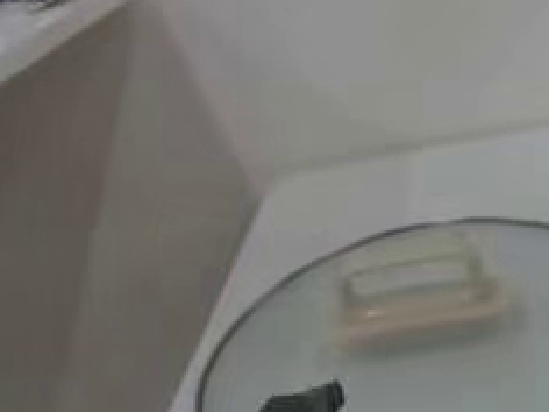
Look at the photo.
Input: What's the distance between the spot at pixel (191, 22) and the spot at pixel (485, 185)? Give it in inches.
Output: 11.7 inches
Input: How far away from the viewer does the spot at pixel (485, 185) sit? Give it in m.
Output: 0.616 metres
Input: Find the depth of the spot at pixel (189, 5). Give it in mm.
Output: 705 millimetres
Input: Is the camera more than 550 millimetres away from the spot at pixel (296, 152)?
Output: yep
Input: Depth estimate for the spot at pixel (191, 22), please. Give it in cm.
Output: 71.2 centimetres
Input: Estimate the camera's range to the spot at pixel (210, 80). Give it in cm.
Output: 73.6 centimetres
